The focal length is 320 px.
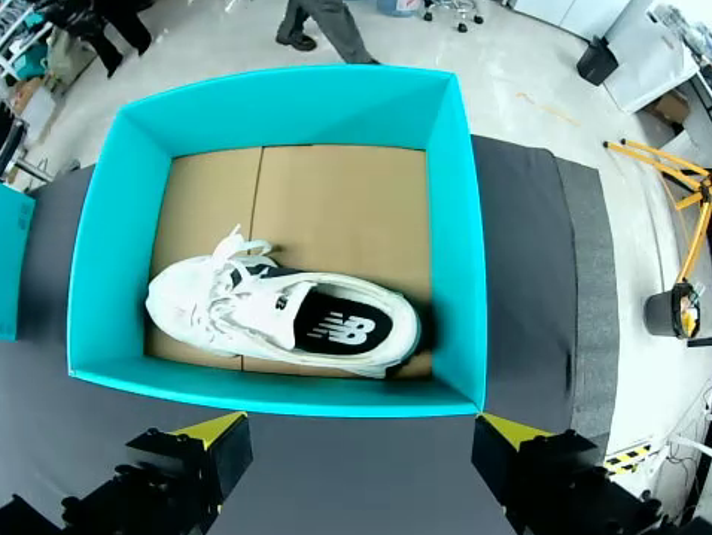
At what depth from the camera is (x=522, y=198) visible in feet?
1.224

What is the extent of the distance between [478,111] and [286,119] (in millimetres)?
1326

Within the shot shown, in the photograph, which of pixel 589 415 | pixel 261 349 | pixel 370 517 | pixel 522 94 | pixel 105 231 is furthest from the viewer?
pixel 522 94

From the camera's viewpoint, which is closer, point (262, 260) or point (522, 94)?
point (262, 260)

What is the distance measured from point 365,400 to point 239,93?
12.34 inches

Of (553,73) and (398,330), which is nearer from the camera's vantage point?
(398,330)

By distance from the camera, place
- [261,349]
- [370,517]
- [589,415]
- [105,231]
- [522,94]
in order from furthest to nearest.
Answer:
[522,94], [589,415], [370,517], [105,231], [261,349]

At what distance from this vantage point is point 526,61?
1438mm

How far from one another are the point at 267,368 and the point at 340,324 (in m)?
0.107

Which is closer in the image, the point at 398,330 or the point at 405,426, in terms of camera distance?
the point at 398,330

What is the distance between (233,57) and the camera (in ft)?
4.644

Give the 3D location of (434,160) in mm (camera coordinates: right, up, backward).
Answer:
(88, 124, -336)

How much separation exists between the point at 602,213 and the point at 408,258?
0.335 metres

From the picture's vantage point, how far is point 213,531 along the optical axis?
0.277 meters

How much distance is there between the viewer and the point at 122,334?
28.3 centimetres

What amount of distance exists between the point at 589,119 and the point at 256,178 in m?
1.956

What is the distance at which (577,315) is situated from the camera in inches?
13.39

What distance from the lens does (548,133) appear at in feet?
4.228

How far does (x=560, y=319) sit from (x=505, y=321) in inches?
3.40

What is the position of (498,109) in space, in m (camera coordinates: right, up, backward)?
(0.696, 0.813, -1.313)

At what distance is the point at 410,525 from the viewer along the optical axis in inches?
11.16

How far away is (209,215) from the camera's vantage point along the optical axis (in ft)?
1.187

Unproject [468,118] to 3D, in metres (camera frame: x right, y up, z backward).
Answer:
(0.516, 0.714, -1.290)
